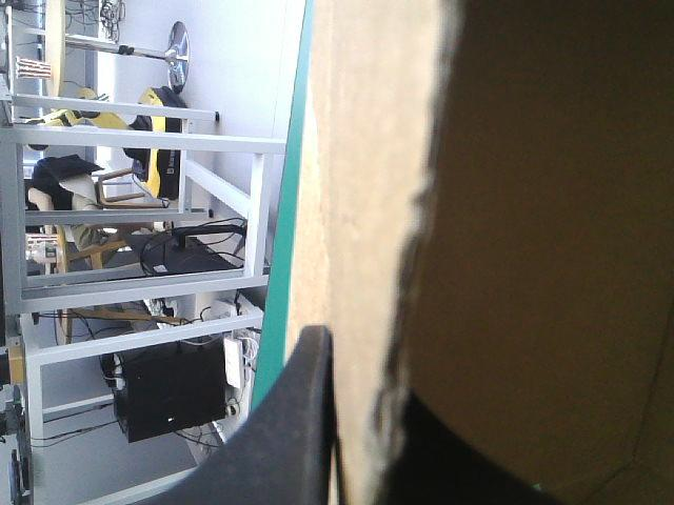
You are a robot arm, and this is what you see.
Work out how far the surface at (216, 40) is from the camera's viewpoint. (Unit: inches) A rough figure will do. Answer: About 137 inches.
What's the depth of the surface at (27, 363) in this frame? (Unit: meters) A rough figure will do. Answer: About 1.98 meters.
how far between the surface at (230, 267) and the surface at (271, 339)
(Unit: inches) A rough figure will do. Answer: About 84 inches.
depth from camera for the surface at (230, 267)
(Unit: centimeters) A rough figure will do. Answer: About 271 centimeters.
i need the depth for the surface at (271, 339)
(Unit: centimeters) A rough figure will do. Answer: About 62 centimeters.
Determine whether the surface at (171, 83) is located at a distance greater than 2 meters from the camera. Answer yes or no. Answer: Yes.
